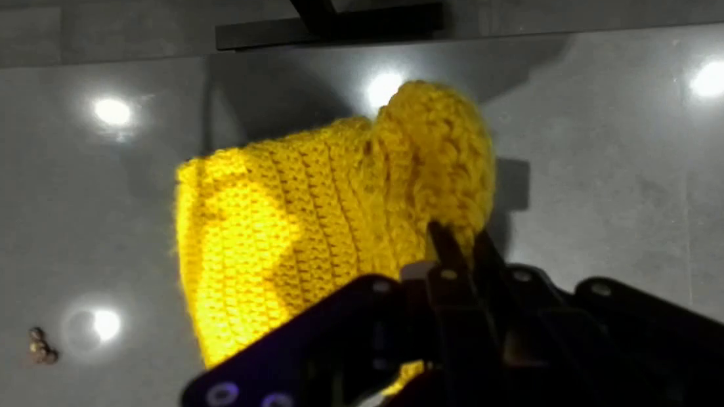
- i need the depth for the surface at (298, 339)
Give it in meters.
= 0.099
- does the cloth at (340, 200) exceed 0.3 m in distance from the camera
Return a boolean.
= false
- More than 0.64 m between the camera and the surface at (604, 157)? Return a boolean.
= false
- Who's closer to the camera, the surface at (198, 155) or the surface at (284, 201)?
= surface at (284, 201)
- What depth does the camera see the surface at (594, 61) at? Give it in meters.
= 0.316
